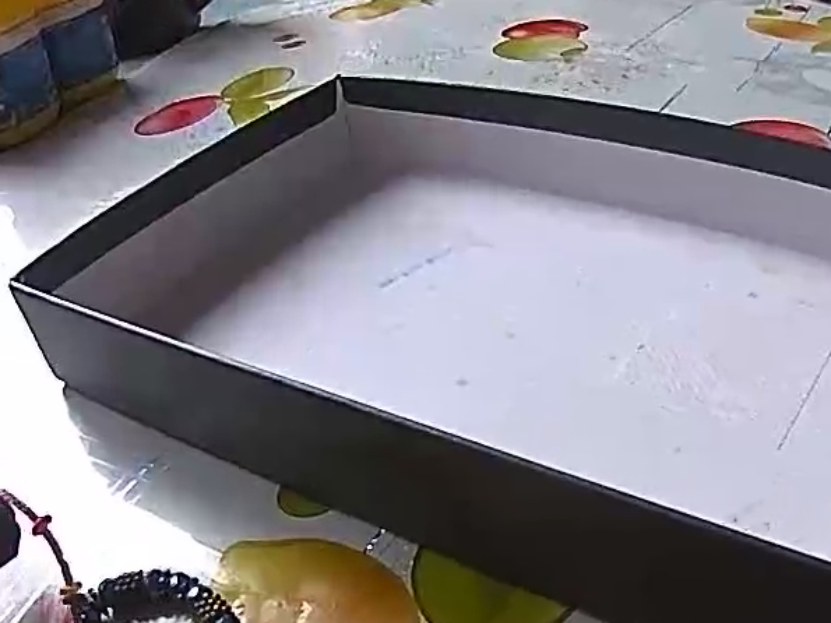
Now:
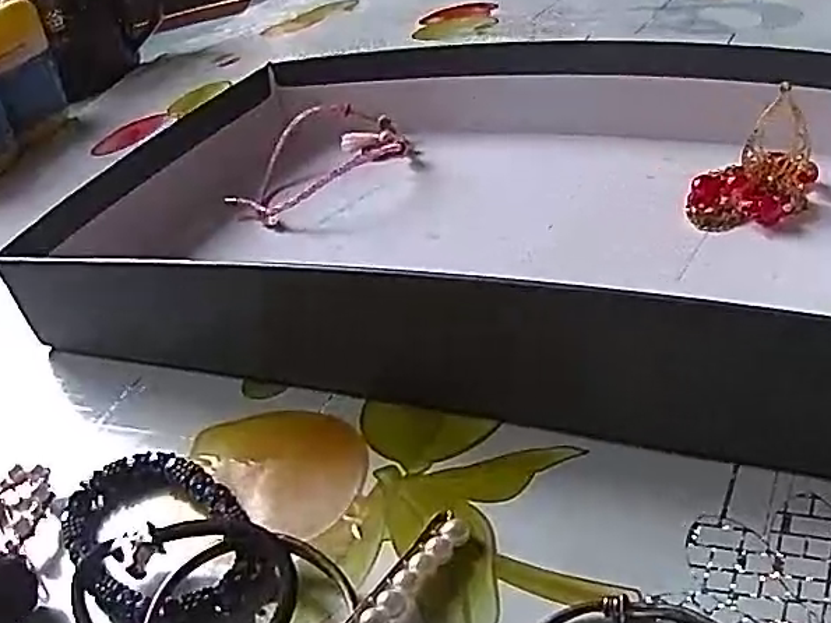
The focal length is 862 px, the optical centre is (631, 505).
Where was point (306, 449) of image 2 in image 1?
[349, 601]
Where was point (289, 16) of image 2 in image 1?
out of view
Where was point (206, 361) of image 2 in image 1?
[239, 455]
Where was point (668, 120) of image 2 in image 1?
[770, 221]
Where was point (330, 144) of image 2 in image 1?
[398, 177]
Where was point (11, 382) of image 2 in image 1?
[22, 410]
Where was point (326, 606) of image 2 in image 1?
out of view
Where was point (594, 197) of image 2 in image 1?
[688, 313]
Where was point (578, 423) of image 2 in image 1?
out of view
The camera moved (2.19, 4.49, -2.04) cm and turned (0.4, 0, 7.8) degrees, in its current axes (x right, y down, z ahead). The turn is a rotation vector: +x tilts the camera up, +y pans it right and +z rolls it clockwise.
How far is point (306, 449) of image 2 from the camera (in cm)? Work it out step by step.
Match in image 1: (349, 601)
Lens distortion: too large to triangulate
Estimated depth: about 20.5 cm
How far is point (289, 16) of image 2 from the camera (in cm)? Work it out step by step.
Match in image 1: out of view, so can't triangulate
Estimated depth: about 58.0 cm
